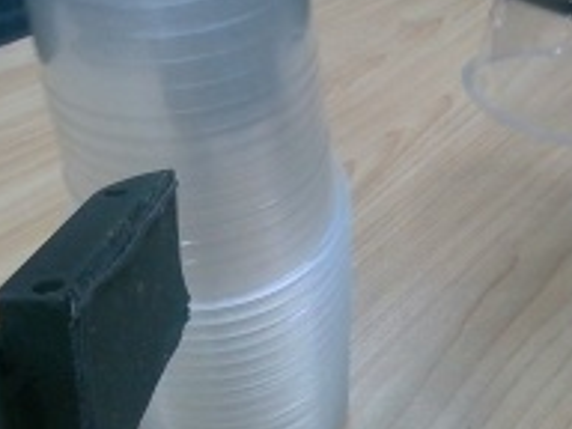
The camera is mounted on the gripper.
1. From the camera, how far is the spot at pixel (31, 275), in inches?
2.9
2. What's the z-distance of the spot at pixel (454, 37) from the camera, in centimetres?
41.4
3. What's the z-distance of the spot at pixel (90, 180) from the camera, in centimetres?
12.6
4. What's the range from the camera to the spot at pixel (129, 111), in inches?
4.7
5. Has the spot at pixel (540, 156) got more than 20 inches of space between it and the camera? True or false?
False
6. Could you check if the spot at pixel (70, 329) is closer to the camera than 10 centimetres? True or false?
True
